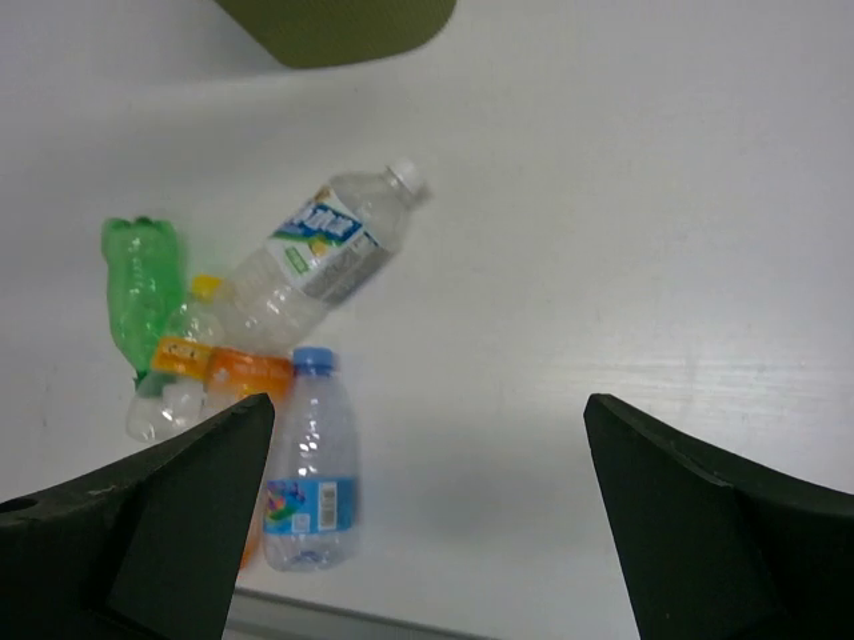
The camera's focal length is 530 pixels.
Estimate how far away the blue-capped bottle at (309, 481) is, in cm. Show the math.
Real size ~ 16.2 cm
Edge pixels: (307, 570), (313, 349)
Size in the image = sqrt((313 - 307)**2 + (570 - 349)**2) = 221 px
Depth = focal length * real size / size in the image = 530 * 16.2 / 221 = 38.9 cm
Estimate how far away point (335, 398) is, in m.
0.43
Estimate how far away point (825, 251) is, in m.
0.35
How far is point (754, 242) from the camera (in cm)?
36.5
